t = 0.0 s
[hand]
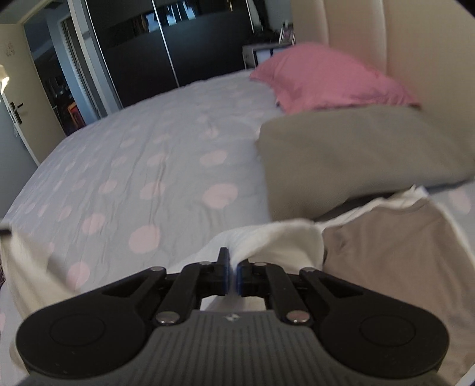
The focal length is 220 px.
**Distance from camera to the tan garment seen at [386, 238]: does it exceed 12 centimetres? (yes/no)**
Yes.

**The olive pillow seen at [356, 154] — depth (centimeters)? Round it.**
About 35 centimetres.

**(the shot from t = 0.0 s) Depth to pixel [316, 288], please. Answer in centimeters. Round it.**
About 7 centimetres.

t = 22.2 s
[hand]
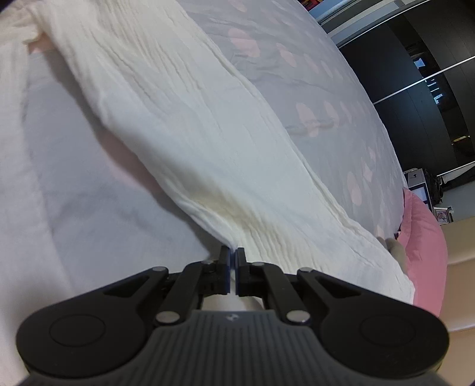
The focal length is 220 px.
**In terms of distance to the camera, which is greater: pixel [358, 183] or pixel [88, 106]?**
Pixel [358, 183].

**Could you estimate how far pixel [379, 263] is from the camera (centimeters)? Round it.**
About 26 centimetres.

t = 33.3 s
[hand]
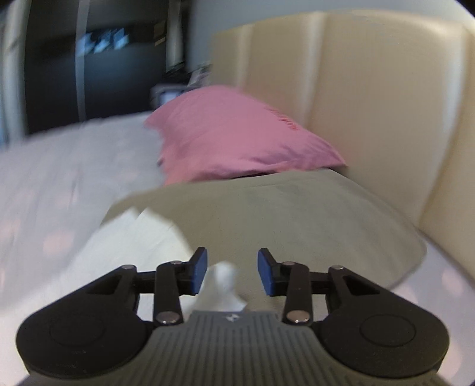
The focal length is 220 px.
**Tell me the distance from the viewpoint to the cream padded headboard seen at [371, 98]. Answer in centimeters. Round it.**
About 47 centimetres.

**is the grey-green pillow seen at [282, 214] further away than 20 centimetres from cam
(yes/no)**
Yes.

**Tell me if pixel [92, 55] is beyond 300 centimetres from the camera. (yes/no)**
No.

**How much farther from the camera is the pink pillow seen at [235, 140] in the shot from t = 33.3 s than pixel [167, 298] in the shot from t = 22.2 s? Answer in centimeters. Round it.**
45 centimetres.

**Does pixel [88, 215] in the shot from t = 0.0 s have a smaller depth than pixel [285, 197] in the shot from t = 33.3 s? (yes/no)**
No.

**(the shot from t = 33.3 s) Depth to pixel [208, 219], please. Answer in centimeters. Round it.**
About 28 centimetres.

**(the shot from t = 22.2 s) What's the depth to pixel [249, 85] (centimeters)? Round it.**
About 26 centimetres.

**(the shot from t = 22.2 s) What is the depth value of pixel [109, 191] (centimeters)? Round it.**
About 14 centimetres.

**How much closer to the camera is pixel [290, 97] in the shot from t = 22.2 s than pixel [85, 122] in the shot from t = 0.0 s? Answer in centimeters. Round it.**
278 centimetres.

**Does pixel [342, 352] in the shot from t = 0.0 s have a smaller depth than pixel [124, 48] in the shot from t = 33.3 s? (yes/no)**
Yes.

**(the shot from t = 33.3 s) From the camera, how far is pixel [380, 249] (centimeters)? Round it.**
About 27 centimetres.

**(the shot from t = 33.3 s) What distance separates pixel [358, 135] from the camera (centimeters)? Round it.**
About 55 centimetres.

